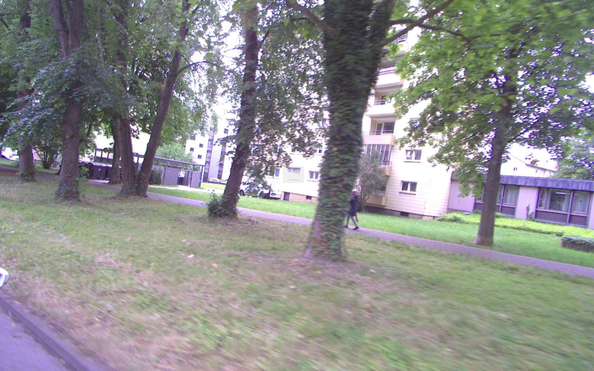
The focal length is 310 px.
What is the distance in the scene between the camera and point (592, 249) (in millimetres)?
14449

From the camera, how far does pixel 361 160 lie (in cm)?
580

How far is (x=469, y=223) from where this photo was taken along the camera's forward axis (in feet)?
74.4

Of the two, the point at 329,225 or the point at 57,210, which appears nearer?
the point at 329,225

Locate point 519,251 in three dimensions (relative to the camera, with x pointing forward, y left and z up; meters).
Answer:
(12.97, -9.44, -2.69)

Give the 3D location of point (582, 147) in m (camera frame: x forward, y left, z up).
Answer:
(43.50, -40.26, 5.17)

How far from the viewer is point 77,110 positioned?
33.5 ft

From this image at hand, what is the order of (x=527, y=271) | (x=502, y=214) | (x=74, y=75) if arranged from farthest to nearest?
1. (x=502, y=214)
2. (x=74, y=75)
3. (x=527, y=271)

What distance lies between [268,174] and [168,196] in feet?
44.0

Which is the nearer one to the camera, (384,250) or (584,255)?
(384,250)

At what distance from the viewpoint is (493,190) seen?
43.6 ft

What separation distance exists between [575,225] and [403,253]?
2162 centimetres

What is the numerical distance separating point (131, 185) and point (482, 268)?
14.3 m

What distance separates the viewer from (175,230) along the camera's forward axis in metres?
8.25

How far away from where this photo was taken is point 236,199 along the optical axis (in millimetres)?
11813

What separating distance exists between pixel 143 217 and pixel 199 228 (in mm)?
1900

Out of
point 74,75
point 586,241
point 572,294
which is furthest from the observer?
point 586,241

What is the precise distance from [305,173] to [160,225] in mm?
24673

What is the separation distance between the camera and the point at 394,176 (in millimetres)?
27141

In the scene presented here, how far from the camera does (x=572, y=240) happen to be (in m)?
15.1

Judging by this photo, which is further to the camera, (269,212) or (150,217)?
(269,212)

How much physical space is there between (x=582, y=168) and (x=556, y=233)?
35707 mm

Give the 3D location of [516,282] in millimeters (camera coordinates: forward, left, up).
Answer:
(6968, -5011, -2118)
